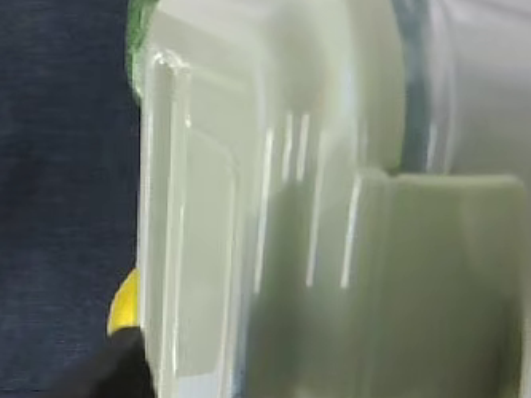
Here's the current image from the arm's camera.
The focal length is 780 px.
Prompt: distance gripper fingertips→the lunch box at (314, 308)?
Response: 1.7cm

